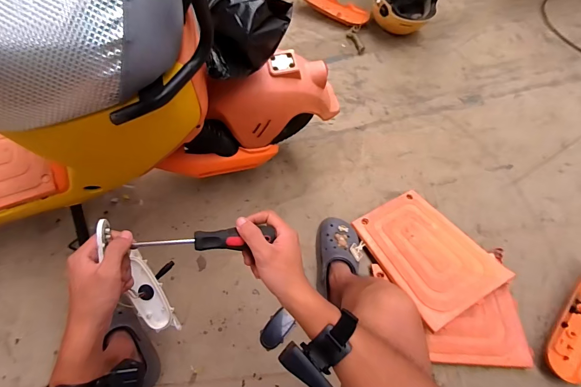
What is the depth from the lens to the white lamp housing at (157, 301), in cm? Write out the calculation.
Edges: (132, 249), (176, 329)
Actual size parallel to the image plane ≈ 14.6 cm
Size in the image = √((176 − 132)² + (329 − 249)²) = 91 px
Focal length ≈ 330 px
Depth = focal length × actual size ÷ size in the image = 330 × 14.6 ÷ 91 = 52.9 cm
